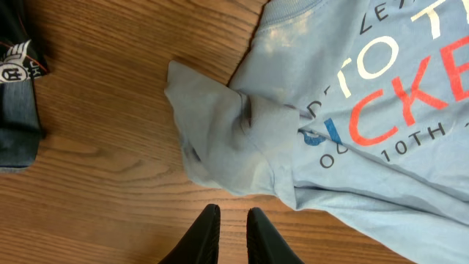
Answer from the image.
Operator: What is the remaining forward travel for the fingers to reach the bunched sleeve at column 216, row 136?
(A) 952 mm
(B) 121 mm
(C) 240 mm
(D) 478 mm
Robot: (B) 121 mm
Operator: Could you work out the full three-part move from my fingertips to the black garment at column 18, row 51?
(A) right 151 mm; down 50 mm; forward 102 mm
(B) right 151 mm; up 50 mm; forward 102 mm
(C) left 151 mm; down 50 mm; forward 102 mm
(D) left 151 mm; up 50 mm; forward 102 mm
Robot: (D) left 151 mm; up 50 mm; forward 102 mm
Operator: Tell me whether the bunched sleeve at column 216, row 136 sits left of the fingers.
(A) Yes
(B) No
Robot: (A) Yes
